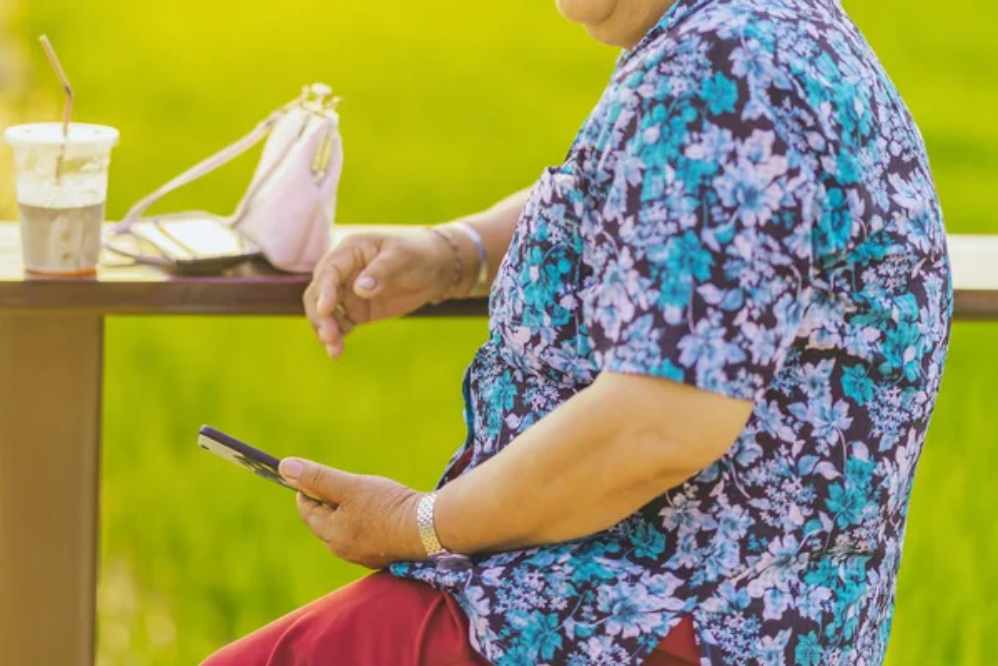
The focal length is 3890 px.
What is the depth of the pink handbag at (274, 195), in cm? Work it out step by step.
Endpoints: (115, 252), (339, 98)
True size ≈ 24.5 cm
Apparent size = √((339 - 115)² + (252 - 98)²) = 272 px
Depth = focal length × true size / apparent size = 3890 × 24.5 / 272 = 350.4 cm
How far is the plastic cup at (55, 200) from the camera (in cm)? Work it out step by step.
Endpoints: (57, 123), (57, 277)
True size ≈ 13.5 cm
Apparent size = 277 - 123 = 154 px
Depth = focal length × true size / apparent size = 3890 × 13.5 / 154 = 341.0 cm
